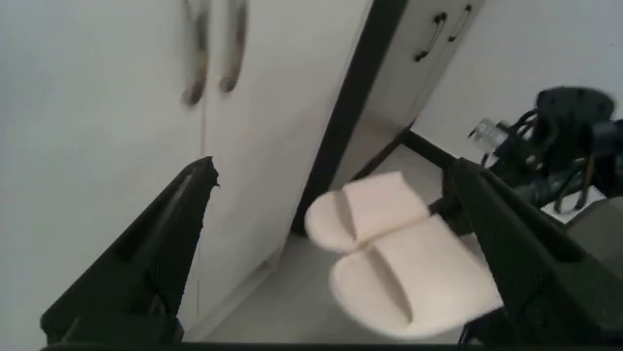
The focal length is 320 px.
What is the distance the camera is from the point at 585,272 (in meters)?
0.075

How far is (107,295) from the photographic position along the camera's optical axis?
68 millimetres

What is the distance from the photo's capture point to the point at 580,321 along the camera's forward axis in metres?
0.066

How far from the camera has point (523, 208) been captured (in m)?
0.095

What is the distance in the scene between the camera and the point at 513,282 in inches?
3.49

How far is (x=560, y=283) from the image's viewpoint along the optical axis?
0.238 feet

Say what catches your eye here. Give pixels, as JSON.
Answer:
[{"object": "white slippers", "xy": [399, 258]}]

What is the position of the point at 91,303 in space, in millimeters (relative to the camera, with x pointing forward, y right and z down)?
(66, -46, 26)

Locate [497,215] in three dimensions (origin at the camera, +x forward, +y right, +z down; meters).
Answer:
(0.097, 0.059, 0.011)

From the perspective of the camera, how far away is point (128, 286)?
0.071 m

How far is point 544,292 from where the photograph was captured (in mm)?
77
